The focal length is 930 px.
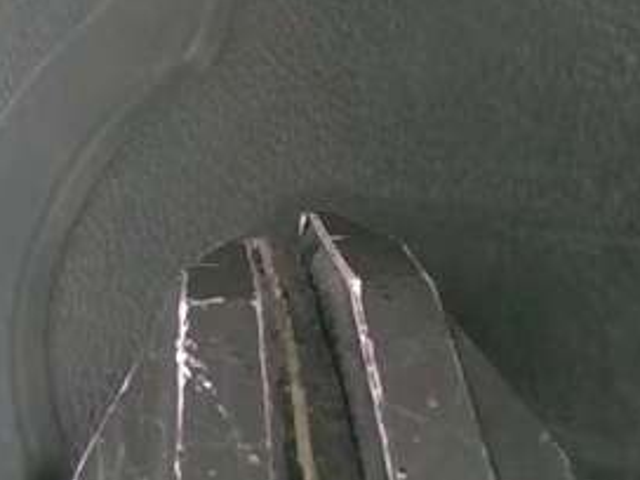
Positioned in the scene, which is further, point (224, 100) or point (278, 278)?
point (224, 100)

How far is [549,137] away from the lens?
10.7cm

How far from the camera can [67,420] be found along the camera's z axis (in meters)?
0.101

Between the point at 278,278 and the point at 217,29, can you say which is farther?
the point at 217,29

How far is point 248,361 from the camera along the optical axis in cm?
6.7

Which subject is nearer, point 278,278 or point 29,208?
point 278,278

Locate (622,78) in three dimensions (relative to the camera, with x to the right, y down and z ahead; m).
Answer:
(0.033, -0.018, 0.108)

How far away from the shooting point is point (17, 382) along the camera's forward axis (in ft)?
0.346

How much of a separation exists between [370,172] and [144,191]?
0.093ft

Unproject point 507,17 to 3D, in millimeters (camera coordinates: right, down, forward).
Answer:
(22, -27, 114)

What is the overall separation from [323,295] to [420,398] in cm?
1.9

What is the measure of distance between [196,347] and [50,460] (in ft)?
0.135

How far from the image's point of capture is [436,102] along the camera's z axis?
0.370 ft

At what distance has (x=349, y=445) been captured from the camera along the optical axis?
66 mm

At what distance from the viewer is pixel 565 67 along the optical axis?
0.361ft

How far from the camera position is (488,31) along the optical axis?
0.115 metres

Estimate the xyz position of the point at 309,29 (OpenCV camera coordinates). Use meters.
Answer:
(-0.002, -0.028, 0.122)

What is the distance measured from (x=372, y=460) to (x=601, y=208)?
52mm

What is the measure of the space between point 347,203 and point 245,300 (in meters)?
0.039

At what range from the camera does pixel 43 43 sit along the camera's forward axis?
0.131 meters

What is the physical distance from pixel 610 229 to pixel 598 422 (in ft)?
0.068
